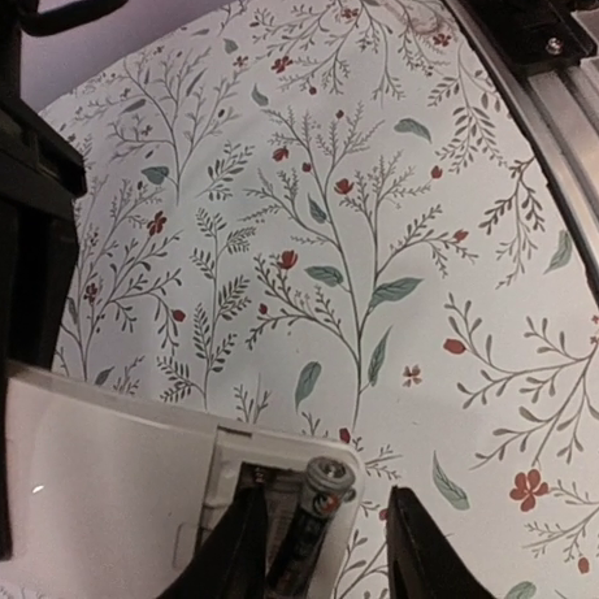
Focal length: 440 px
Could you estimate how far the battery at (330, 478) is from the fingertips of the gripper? 0.017 meters
